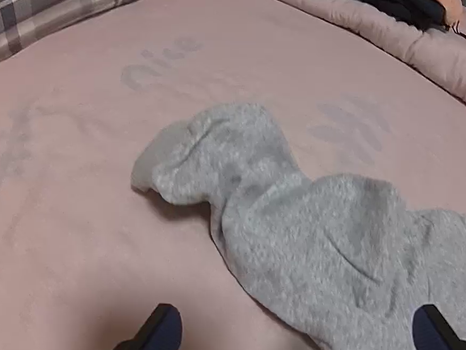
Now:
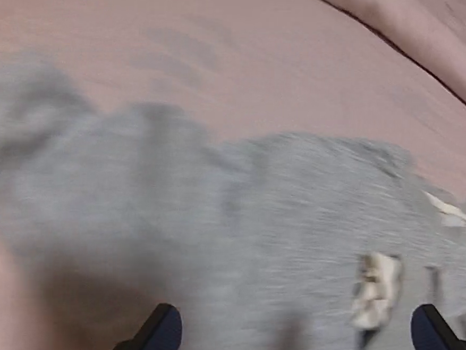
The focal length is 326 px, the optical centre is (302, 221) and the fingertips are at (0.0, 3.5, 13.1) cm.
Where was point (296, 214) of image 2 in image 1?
[447, 272]
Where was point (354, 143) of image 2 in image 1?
out of view
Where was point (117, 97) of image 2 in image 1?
[313, 161]
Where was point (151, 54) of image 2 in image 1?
[330, 128]
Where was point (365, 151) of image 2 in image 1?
out of view
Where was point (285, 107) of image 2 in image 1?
[434, 188]
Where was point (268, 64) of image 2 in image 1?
[415, 149]
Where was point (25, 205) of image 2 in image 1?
[258, 237]
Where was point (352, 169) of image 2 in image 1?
out of view
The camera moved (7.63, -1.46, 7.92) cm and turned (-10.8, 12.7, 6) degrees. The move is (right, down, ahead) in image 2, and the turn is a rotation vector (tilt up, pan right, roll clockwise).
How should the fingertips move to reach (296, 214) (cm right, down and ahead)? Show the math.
Match in image 1: (447, 272)
Lens distortion: too large to triangulate
Estimated depth ~ 22.9 cm
Right of the camera = (x - centre x) * depth / focal length = (296 - 302) * 22.9 / 326 = -0.4 cm
Down from the camera = (y - centre y) * depth / focal length = (214 - 221) * 22.9 / 326 = -0.5 cm
From the fingertips = (right, down, depth) - fingertips = (-0.4, -0.5, 22.9) - (0.0, 3.5, 13.1) = (-0.4, -4.0, 9.8) cm
Between the fingers? no
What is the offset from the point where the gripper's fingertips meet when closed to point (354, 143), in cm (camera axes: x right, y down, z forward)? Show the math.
Match in image 1: out of view, so can't triangulate
Estimated depth ~ 28.0 cm
Right of the camera ~ 4.6 cm
Down from the camera ~ -6.9 cm
From the fingertips = (right, down, depth) - fingertips = (4.6, -6.9, 28.0) - (0.0, 3.5, 13.1) = (4.6, -10.4, 14.9) cm
Between the fingers? no
